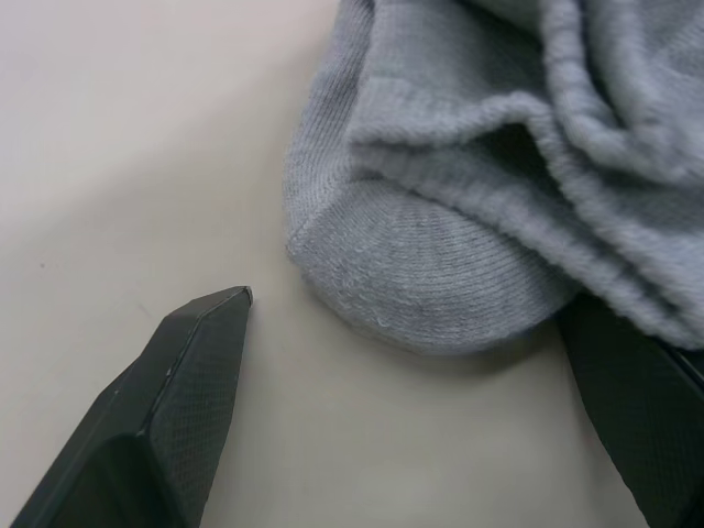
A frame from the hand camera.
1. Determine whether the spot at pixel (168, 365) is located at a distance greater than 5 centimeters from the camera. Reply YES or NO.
YES.
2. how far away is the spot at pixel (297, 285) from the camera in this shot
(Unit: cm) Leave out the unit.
10.3
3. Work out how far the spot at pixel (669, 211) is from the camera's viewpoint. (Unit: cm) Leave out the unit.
6.0
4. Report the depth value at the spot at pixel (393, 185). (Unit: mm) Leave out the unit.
71
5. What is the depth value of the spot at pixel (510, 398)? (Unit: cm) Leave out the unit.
8.7
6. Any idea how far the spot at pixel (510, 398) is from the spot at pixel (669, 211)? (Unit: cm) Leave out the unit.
4.6
